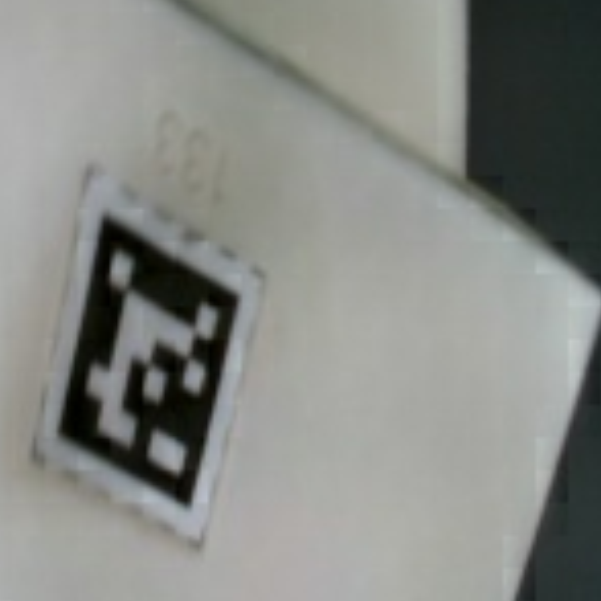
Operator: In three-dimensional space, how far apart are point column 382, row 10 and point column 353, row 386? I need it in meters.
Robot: Best guess: 0.042 m.
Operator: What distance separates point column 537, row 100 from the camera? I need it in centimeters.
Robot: About 27.1 cm.
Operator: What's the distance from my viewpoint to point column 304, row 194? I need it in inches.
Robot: Approximately 3.5 in.
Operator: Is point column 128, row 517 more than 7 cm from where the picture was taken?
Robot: yes
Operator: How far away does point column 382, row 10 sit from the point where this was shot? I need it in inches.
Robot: 4.6 in.
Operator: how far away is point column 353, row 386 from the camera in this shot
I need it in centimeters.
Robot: About 9.6 cm.
